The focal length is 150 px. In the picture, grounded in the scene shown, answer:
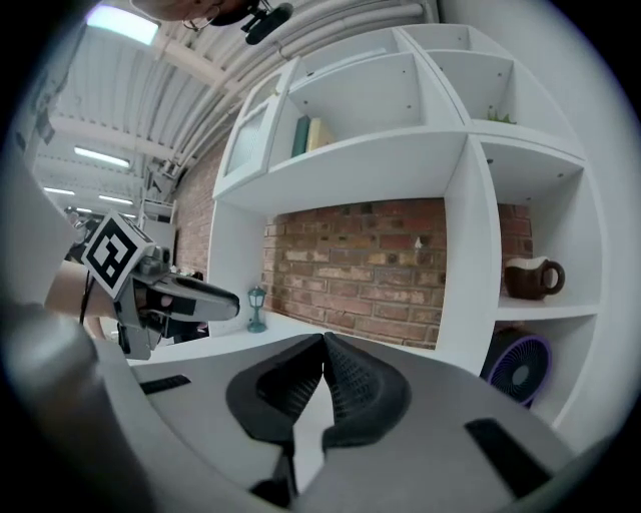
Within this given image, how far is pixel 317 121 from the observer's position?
399 millimetres

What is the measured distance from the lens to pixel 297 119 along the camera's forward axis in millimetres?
423

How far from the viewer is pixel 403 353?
0.072m

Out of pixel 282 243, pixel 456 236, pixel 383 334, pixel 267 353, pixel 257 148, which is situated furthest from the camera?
pixel 282 243

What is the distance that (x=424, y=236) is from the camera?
448 mm

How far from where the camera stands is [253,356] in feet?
0.223

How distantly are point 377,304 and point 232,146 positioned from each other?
820 mm

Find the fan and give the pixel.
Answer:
[519, 369]

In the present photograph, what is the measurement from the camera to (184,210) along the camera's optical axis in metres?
1.871

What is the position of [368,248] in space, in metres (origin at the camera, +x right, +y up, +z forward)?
(0.169, 0.028, 0.539)

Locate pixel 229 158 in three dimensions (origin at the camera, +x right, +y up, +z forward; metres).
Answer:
(-0.354, 0.376, 0.470)

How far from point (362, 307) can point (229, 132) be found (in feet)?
7.377

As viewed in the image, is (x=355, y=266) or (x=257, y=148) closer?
(x=257, y=148)

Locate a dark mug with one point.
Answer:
(529, 277)

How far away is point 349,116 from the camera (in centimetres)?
44.1

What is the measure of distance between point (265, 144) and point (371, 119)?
41.4 cm

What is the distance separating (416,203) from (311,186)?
1.186ft

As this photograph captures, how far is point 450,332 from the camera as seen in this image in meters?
0.256

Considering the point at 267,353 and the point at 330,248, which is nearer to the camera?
the point at 267,353
